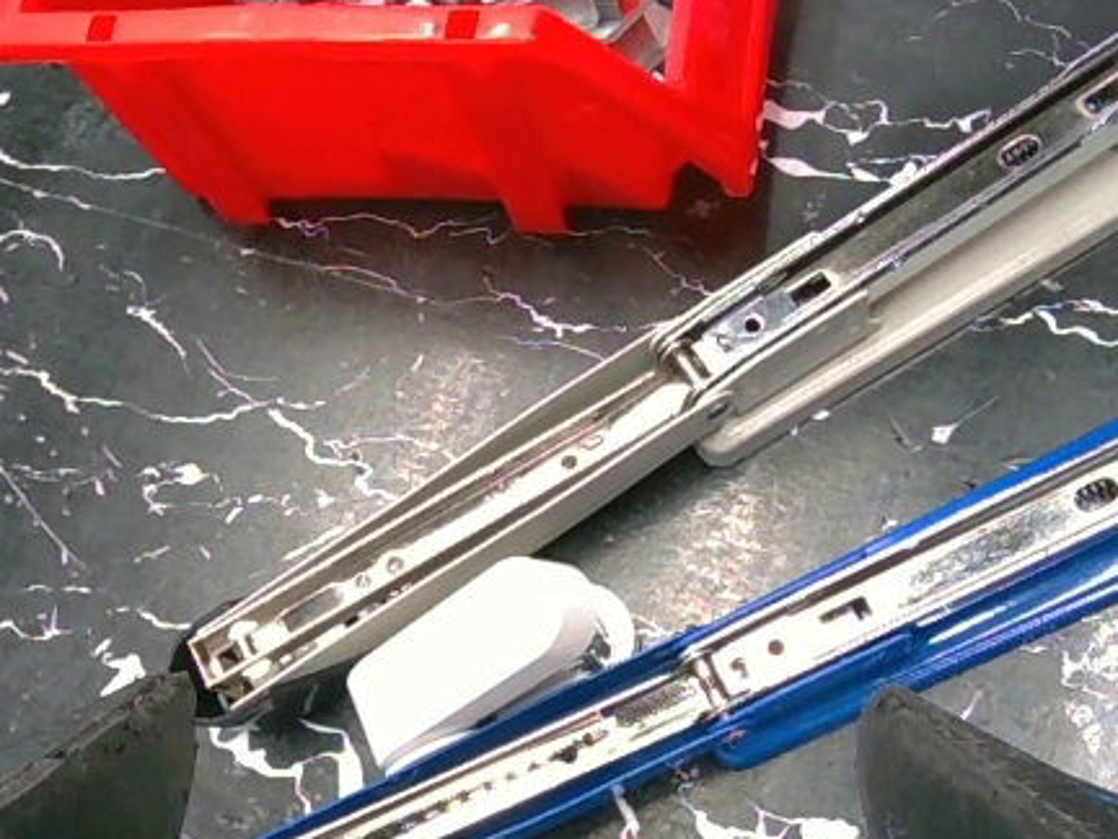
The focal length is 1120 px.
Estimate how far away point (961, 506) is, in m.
0.248
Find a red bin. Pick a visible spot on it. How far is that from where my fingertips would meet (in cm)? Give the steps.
Where the fingertips would meet: pixel (520, 706), depth: about 14.9 cm
Red bin: pixel (288, 102), depth: about 27.1 cm
Ahead = object depth - fingertip depth = 27.1 - 14.9 = 12.2 cm
Right of the fingertips: about -5.8 cm
Down from the fingertips: about -13.2 cm
Distance = sqrt(ahead^2 + right^2 + down^2) = sqrt(12.2^2 + (-5.8)^2 + (-13.2)^2) = 18.9 cm
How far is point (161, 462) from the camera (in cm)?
31.3
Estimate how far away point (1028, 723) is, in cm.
24.2
